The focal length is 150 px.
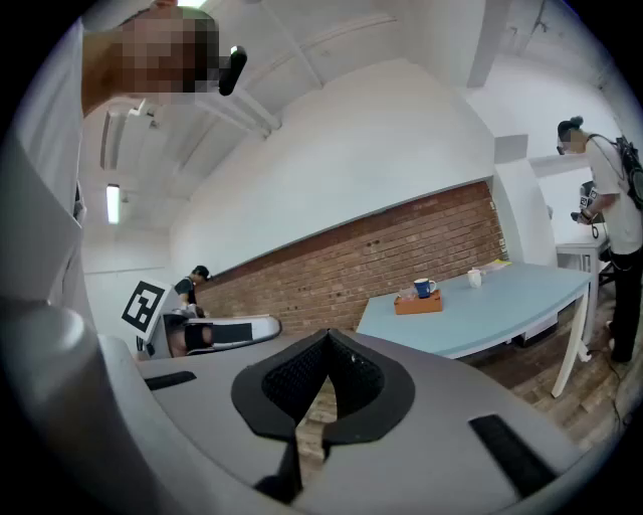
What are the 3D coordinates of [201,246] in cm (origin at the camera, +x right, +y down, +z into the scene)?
(-212.7, -18.0, 208.7)

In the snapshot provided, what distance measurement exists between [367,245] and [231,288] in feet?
6.480

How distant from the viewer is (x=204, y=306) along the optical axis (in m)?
2.436

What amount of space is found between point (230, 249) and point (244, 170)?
3.337 ft

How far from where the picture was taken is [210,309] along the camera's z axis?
2331mm

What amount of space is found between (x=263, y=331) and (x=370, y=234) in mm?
1175

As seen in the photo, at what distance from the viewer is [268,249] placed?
1475 mm

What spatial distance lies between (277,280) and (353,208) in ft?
3.580

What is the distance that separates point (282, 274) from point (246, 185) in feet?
3.745

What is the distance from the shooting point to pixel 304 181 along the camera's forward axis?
1276 millimetres

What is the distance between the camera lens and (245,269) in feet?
5.983

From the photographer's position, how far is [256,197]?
1.512 meters

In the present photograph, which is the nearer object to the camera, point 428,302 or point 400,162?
point 428,302

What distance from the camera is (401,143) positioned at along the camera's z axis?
0.946m

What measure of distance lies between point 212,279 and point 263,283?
132.2 centimetres

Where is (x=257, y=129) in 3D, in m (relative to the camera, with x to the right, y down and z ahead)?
(-0.803, -1.441, 1.309)

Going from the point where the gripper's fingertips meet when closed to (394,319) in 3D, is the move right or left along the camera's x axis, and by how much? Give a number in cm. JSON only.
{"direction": "right", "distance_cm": 34.8}

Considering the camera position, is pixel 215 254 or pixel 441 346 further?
pixel 215 254

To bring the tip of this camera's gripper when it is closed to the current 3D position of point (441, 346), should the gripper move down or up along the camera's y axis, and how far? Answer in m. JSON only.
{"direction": "down", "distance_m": 0.246}

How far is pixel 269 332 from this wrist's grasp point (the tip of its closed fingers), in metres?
0.088

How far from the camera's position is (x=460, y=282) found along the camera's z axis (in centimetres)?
83.6

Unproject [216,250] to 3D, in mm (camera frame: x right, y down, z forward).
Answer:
(-1613, -97, 1881)

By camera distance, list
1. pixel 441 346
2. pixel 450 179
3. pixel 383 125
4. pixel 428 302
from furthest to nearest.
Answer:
1. pixel 383 125
2. pixel 450 179
3. pixel 428 302
4. pixel 441 346

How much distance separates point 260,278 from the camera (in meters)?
1.722

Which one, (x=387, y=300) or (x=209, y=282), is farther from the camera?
(x=209, y=282)

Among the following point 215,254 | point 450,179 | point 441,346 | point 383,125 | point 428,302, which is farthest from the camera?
point 215,254

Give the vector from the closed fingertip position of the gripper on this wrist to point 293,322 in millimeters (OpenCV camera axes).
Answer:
(-381, 654, 1460)
